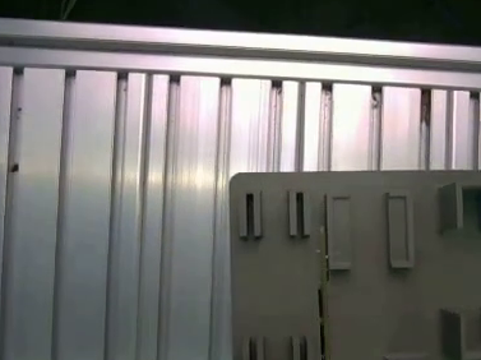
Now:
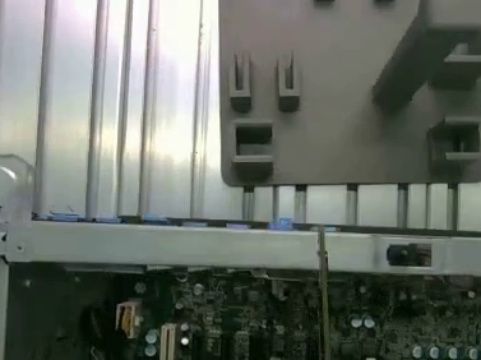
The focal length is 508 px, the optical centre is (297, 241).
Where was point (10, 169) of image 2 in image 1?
out of view
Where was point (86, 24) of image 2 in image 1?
[96, 292]
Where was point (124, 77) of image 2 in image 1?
[135, 346]
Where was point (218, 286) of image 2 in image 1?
out of view
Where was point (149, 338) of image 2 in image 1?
out of view
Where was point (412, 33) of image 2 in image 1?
out of view
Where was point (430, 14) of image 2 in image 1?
out of view
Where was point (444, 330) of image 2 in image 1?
out of view
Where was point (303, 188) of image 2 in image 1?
out of view
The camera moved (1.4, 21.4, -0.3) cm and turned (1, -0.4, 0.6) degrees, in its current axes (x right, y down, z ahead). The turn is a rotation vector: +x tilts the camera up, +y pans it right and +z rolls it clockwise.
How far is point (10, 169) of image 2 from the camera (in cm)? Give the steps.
In image 1: out of view, so can't triangulate
Depth by eye ≈ 24.8 cm
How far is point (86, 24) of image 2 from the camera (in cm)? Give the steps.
In image 1: (96, 292)
Lens distortion: small
Corrected for the turn = (96, 292) rotated by (-1, 0.4, -0.6) degrees = (100, 303)
Parallax in y = 303 − 24 = 279 px
Pixels from centre = 303 − 241 = 62 px
Depth = (focal length × move down − pixels from centre × move ahead) ÷ parallax = (508 × 21.4 − 62 × (-0.3)) ÷ 279 = (10871.2 − (-18.6)) ÷ 279 = 10889.8 ÷ 279 = 39.0 cm
